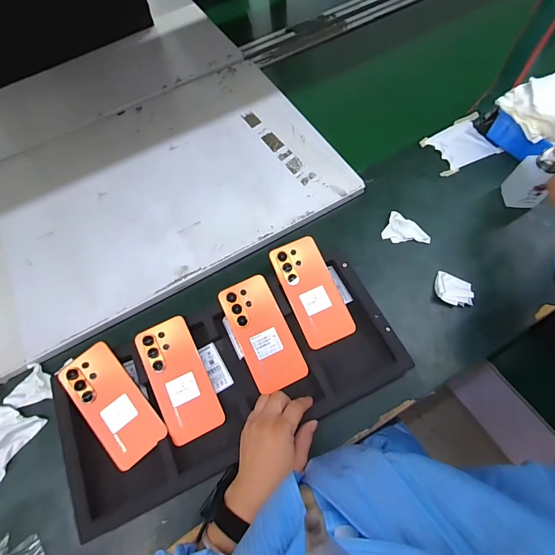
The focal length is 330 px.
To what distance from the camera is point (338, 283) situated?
0.54 meters

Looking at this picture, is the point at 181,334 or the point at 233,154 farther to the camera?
the point at 233,154

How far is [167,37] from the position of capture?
2.869 ft

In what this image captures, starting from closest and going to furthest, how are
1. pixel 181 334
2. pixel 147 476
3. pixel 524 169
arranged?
pixel 147 476, pixel 181 334, pixel 524 169

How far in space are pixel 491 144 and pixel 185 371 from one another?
0.71 m

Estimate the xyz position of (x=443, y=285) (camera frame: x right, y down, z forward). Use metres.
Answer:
(0.265, 0.013, 0.523)

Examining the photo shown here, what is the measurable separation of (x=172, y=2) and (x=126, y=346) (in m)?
0.93

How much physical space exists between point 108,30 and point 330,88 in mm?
588

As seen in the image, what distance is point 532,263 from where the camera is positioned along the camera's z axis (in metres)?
0.54

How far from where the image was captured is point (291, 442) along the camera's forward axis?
37.3cm

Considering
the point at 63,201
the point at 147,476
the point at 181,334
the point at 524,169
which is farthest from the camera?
the point at 63,201

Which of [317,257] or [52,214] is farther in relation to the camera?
[52,214]

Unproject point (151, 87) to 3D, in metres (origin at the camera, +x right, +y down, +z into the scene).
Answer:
(-0.355, -0.534, 0.918)

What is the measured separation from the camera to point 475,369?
929 mm

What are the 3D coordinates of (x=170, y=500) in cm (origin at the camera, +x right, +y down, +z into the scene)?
(-13.3, 27.5, 40.4)

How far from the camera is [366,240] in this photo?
0.58 m

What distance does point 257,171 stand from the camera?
638 millimetres

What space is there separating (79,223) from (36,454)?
0.37 m

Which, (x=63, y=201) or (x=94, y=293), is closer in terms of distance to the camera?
(x=94, y=293)

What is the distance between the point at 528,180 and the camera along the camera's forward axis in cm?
54.6

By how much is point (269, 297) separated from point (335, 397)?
0.560 feet

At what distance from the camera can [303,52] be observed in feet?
2.71

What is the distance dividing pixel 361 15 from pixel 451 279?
2.566 ft
